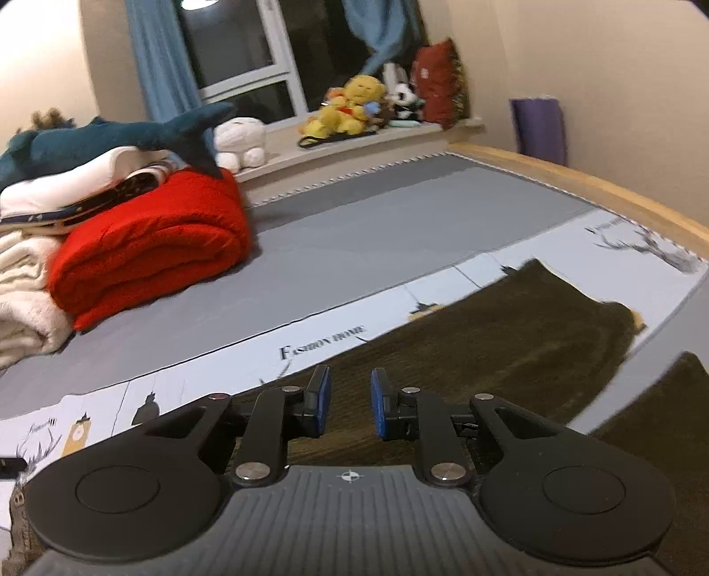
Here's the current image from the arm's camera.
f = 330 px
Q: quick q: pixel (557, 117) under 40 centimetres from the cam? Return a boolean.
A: false
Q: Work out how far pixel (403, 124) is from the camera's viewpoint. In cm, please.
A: 116.4
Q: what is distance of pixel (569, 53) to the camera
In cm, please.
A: 68.8
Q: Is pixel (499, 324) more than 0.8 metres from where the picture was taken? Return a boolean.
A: false
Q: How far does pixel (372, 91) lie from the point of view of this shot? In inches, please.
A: 44.5
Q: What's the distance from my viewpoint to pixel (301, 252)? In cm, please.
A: 71.7
